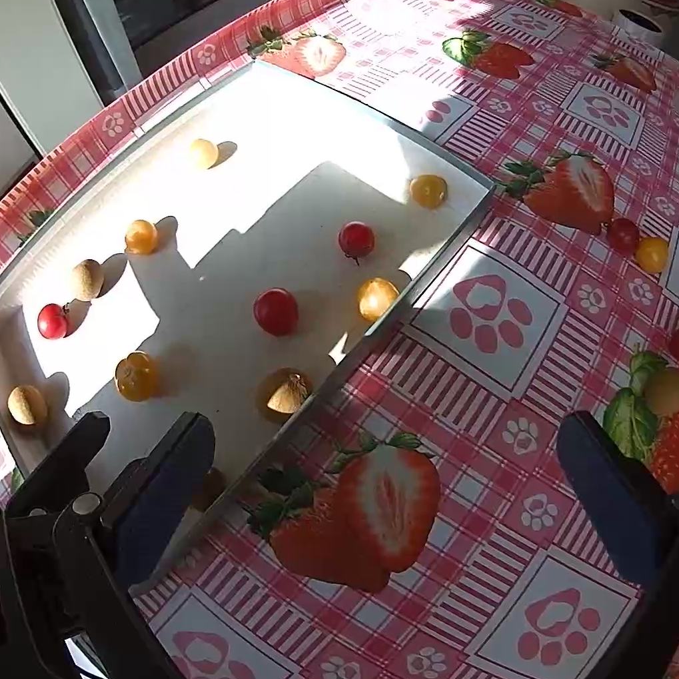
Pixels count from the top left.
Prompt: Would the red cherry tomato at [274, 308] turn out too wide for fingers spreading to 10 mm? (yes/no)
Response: Yes

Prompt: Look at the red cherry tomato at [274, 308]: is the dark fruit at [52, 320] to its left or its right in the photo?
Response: Left

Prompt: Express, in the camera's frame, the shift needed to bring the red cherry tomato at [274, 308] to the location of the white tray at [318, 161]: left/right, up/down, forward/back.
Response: Right by 10 mm, then up by 95 mm, then forward by 64 mm

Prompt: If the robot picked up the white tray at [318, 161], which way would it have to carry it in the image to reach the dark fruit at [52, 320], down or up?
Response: Down

